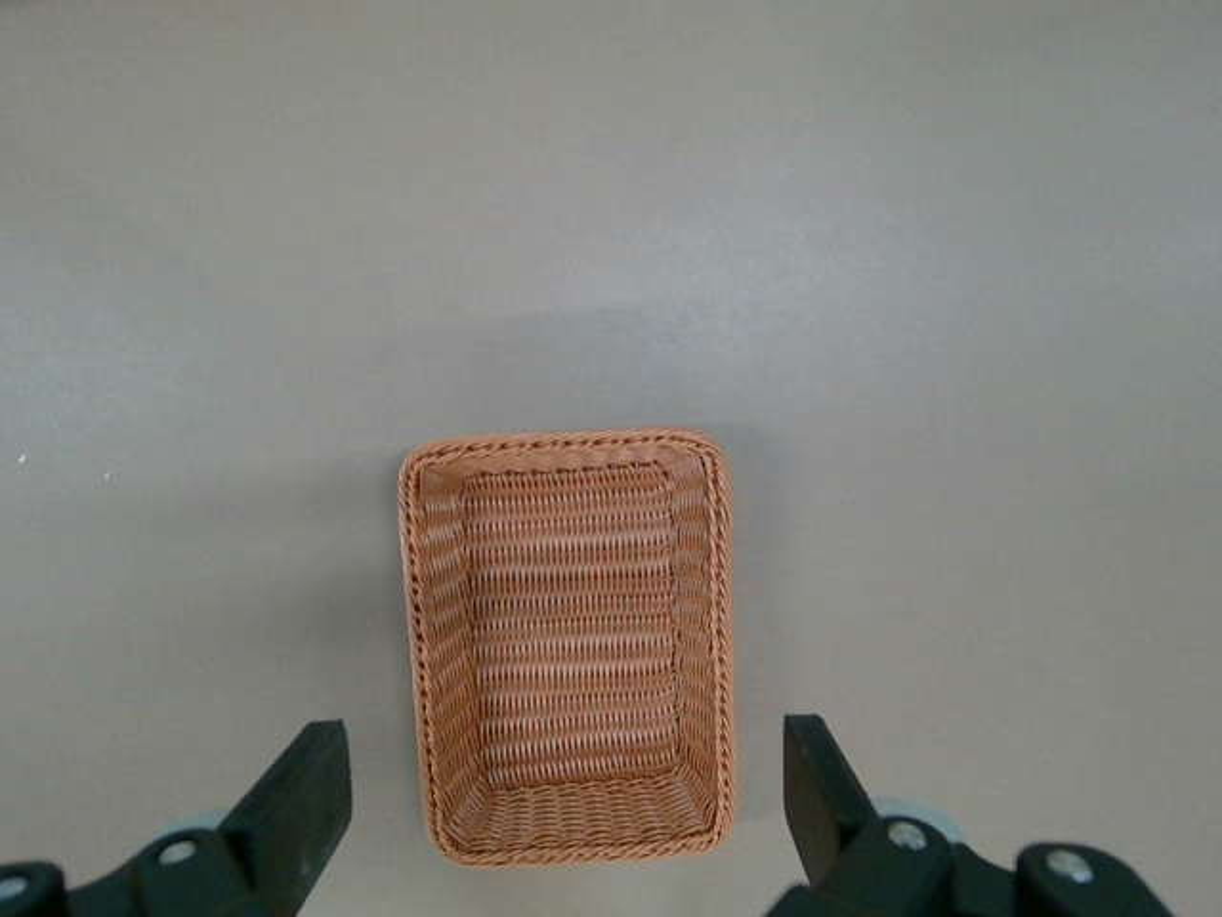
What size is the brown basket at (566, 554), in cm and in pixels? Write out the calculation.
Actual span ≈ 33.9 cm
Edges: (561, 435), (580, 861)
Apparent span = √((580 − 561)² + (861 − 435)²) = 426 px
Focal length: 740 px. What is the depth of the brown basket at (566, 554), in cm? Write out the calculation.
Depth = focal length × actual span ÷ apparent span = 740 × 33.9 ÷ 426 = 58.9 cm
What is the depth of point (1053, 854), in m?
0.10
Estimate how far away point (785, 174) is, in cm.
58.3
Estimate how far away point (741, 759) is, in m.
0.64
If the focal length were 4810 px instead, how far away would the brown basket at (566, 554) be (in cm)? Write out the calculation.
Depth = focal length × actual span ÷ apparent span = 4810 × 33.9 ÷ 426 = 382.8 cm
